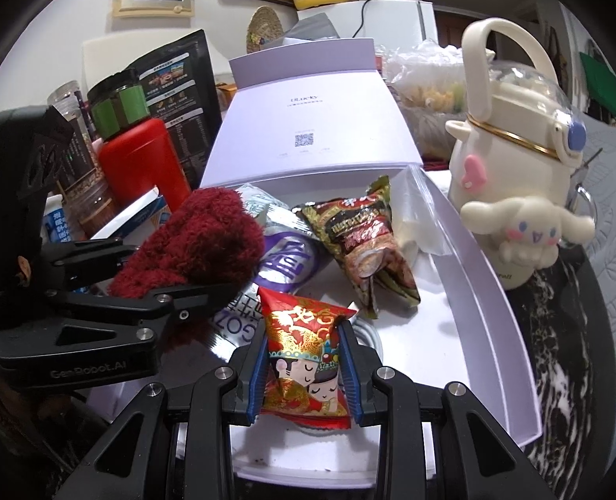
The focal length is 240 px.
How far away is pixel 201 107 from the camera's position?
0.284m

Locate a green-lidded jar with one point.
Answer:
[117, 105]

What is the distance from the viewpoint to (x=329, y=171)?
0.685 feet

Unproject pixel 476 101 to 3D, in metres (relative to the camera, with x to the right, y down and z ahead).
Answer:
(0.095, -0.086, 0.093)

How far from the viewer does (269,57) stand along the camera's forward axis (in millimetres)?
279

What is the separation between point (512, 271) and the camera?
11.8 centimetres

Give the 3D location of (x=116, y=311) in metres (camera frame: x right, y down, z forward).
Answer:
(-0.081, 0.025, 0.076)

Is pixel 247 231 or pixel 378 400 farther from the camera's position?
pixel 247 231

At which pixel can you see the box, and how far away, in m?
(467, 277), 0.127 m

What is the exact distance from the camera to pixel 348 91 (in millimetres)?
259

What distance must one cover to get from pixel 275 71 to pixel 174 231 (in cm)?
31.7

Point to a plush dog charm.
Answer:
(533,231)

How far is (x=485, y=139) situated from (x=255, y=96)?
0.992ft

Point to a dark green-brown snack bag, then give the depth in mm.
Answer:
[369,246], 130 mm

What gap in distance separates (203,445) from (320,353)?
62 millimetres

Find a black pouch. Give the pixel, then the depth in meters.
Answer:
[176,97], 0.265 meters

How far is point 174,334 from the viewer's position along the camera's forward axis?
0.354 ft

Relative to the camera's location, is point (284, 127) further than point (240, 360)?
Yes

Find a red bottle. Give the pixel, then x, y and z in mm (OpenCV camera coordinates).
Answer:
(141,164), at (-191, -102, 218)

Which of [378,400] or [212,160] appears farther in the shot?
[212,160]

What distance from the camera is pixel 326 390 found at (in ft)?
0.301

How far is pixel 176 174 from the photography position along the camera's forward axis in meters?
0.268

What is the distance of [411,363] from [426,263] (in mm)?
87
